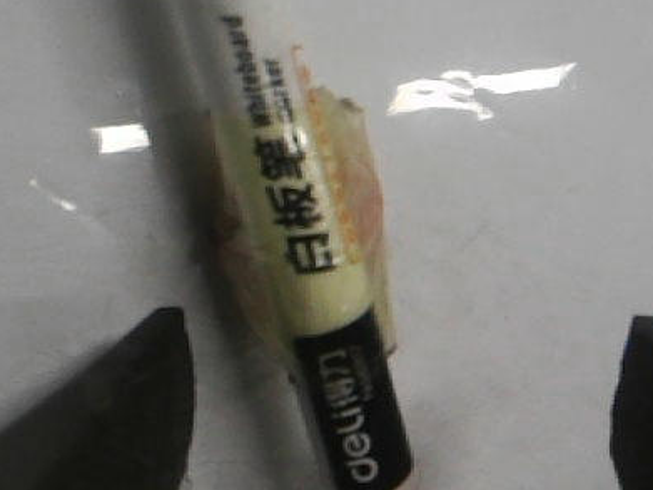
L/R of the marker at column 278, row 184 w.r.t. gripper ... left
the marker at column 278, row 184 vertical misalignment, end effector frame ... 2.7 cm up
